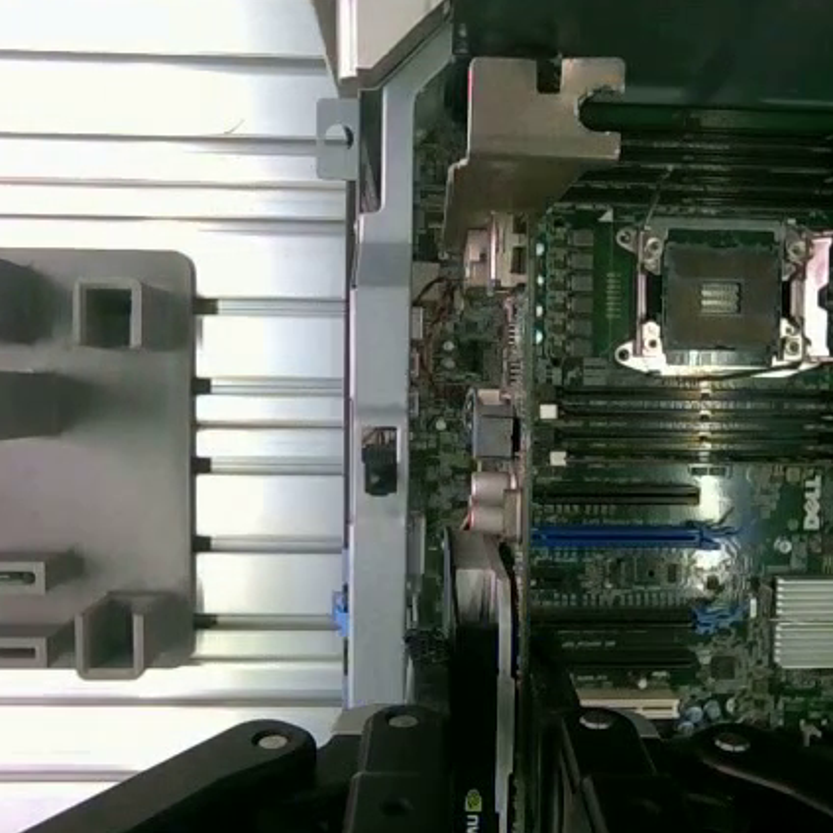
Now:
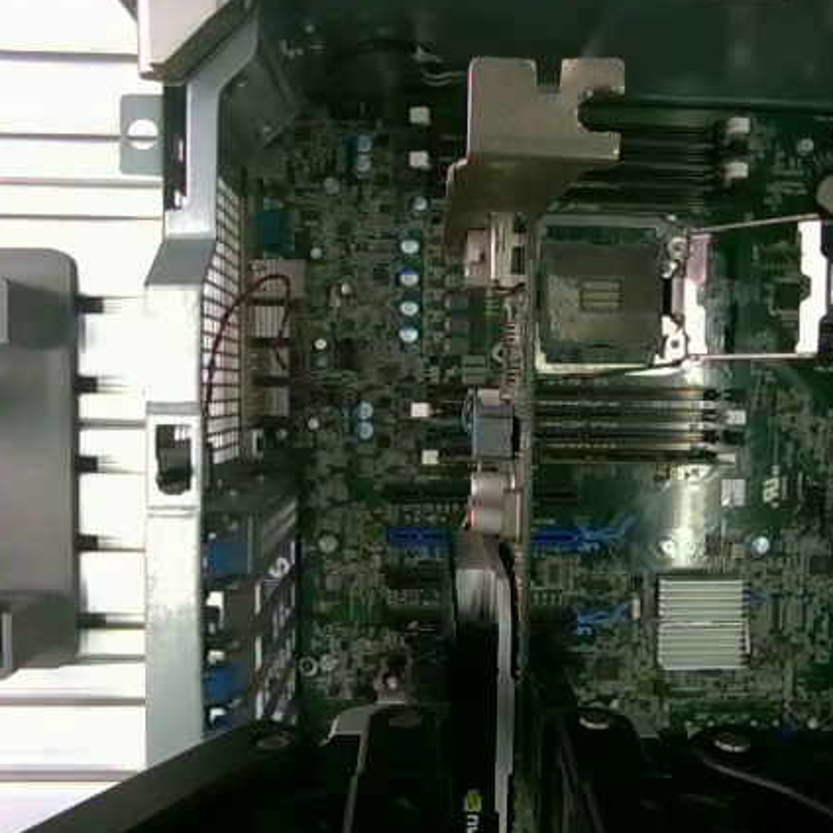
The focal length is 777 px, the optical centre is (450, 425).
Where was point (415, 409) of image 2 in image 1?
[543, 411]
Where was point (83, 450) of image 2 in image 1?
[199, 451]
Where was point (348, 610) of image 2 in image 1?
hidden
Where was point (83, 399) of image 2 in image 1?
[199, 401]
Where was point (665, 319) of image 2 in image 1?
[783, 321]
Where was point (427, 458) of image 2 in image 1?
[555, 459]
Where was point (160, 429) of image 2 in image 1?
[367, 431]
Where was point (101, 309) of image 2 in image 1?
[215, 310]
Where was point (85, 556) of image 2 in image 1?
[200, 557]
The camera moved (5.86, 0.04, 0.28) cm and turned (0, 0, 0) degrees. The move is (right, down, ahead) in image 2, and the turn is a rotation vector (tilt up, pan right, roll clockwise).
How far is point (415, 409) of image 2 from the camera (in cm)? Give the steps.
Match in image 1: (543, 411)
Lens distortion: small
Without the rotation = (543, 411) rotated by (0, 0, 0) degrees = (543, 411)
Shift in x = 543 − 415 = 128 px
Pixels from centre = 543 − 450 = 93 px
Depth = (focal length × move right − pixels from centre × move ahead) / shift = (777 × 5.86 − 93 × 0.28) / 128 = (4553.22 − 26.04) / 128 = 4527.18 / 128 = 35.4 cm
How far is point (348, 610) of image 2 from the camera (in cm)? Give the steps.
Match in image 1: hidden, so can't triangulate
Estimated depth ≈ 37.4 cm
